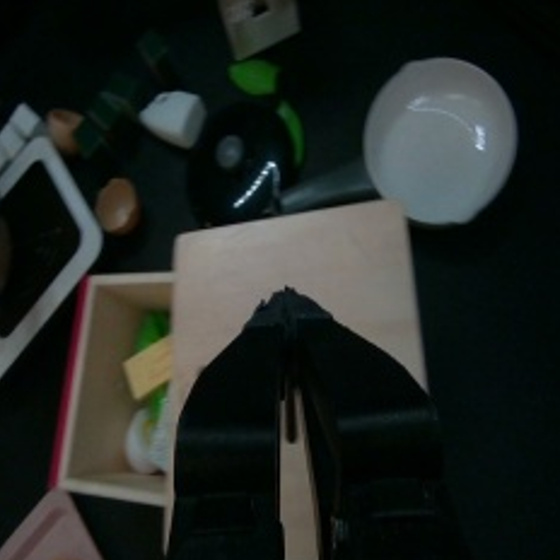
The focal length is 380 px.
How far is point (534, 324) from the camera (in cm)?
29.6
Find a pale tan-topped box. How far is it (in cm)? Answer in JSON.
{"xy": [97, 411], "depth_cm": 28.9}
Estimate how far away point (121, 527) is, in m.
0.328
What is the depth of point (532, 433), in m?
0.278
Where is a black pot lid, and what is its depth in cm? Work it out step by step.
Location: (242, 160)
Endpoints: (191, 162), (293, 162)
Apparent size = 293 - 191 = 102 px
Physical size ≈ 10.5 cm
Depth = focal length * physical size / apparent size = 380 * 10.5 / 102 = 39.1 cm
